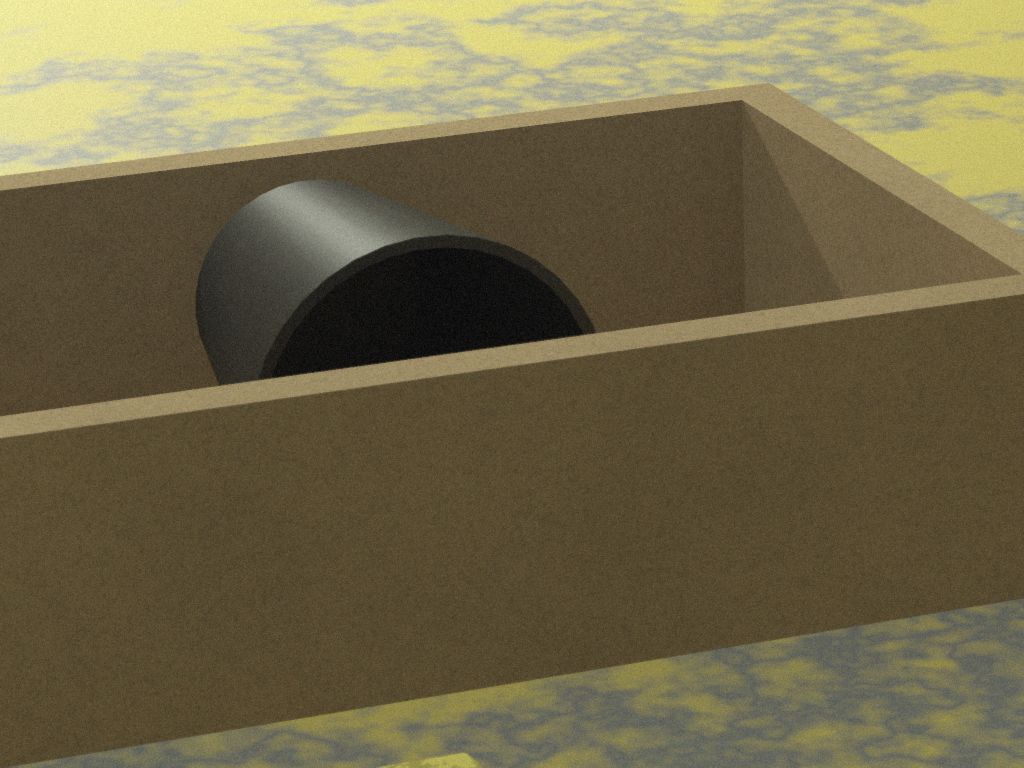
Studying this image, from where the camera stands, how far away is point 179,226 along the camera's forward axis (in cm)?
102.3

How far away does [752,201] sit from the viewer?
1067 mm

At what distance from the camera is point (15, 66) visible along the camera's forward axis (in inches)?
56.37

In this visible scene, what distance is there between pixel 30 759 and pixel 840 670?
0.597 feet

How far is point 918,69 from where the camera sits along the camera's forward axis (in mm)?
1385

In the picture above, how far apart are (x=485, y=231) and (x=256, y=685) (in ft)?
0.732

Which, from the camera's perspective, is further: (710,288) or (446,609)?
(710,288)

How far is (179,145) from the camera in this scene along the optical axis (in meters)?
1.322

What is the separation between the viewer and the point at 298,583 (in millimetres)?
858

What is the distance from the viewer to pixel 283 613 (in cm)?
85.9

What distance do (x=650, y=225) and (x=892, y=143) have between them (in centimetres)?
24.7

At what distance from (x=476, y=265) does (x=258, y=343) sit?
0.250ft

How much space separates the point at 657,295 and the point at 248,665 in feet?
0.821

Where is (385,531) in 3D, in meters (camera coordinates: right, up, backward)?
(-0.028, -0.032, -0.861)

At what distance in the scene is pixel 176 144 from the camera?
1323 millimetres

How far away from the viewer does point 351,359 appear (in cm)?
100.9

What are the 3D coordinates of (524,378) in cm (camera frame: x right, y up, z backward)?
(0.3, 0.1, -86.1)

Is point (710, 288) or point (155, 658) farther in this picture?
point (710, 288)

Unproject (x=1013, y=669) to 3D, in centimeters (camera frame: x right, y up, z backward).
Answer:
(11.2, -6.4, -88.0)

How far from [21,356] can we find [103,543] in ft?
0.618
